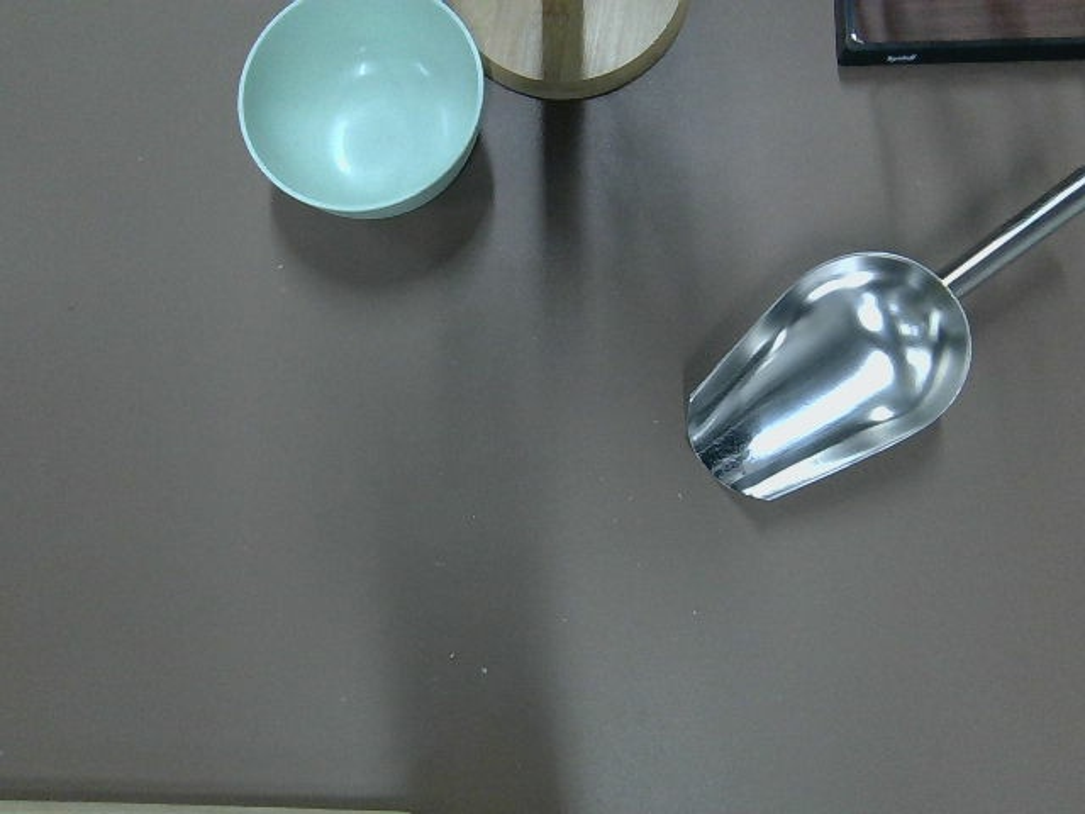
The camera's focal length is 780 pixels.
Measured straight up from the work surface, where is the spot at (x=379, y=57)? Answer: The spot at (x=379, y=57) is 21 millimetres above the work surface.
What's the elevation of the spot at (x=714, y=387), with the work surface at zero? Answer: Relative to the work surface, the height of the spot at (x=714, y=387) is 20 millimetres.
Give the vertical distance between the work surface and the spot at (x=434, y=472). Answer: Measured up from the work surface, the spot at (x=434, y=472) is at 0 millimetres.
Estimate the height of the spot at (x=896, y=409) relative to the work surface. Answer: Relative to the work surface, the height of the spot at (x=896, y=409) is 29 millimetres.
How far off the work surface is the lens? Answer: The camera is 438 millimetres above the work surface.
